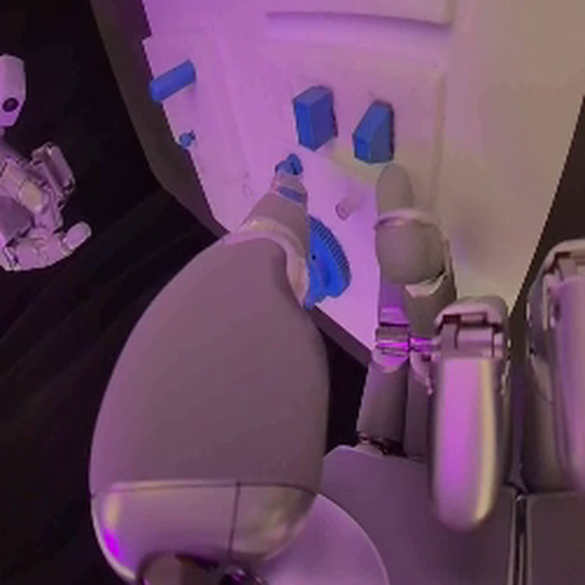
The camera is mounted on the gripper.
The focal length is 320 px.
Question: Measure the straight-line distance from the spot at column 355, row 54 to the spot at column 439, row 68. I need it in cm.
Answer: 4.0cm

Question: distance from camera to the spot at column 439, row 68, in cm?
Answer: 10.1cm

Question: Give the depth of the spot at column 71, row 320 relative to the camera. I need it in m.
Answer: 0.912m

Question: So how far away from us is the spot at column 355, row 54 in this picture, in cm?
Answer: 12.5cm

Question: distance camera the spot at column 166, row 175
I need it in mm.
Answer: 524mm

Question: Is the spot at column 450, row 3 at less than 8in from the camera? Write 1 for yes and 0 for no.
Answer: 1

